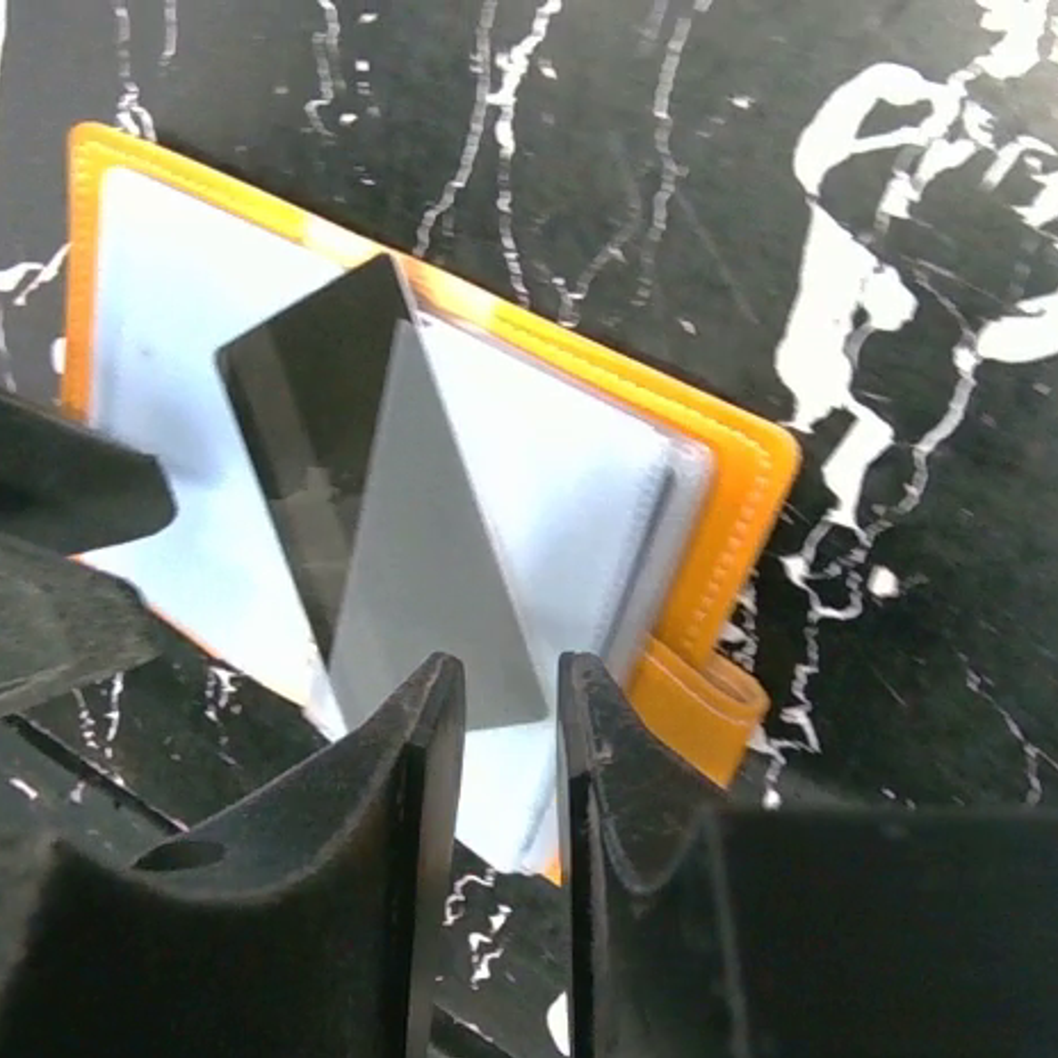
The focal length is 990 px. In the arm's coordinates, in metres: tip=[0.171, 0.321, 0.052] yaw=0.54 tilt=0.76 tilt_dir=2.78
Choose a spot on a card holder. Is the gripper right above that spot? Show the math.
Card holder: at (698, 696)
Going straight down, the gripper lands at: (573, 627)
Error right in the picture ≈ 0.021 m
Error up in the picture ≈ -0.010 m
Picture right, in the arm's axes = (cos(yaw), sin(yaw)) = (cos(0.54), sin(0.54)) = (0.858, 0.514)
Picture up, in the arm's axes = (-sin(yaw), cos(yaw)) = (-0.514, 0.858)
Move = error right × picture right + error up × picture up = 0.021 × (0.858, 0.514) + (-0.010) × (-0.514, 0.858) = (0.023, 0.002) m
Goal = tip + move = (0.171, 0.321) + (0.023, 0.002) = (0.194, 0.323) m
Length of the move = √(0.023² + 0.002²) = 0.023 m
Lined up (within 0.02 m)? 0.023 ≥ 0.02, so no
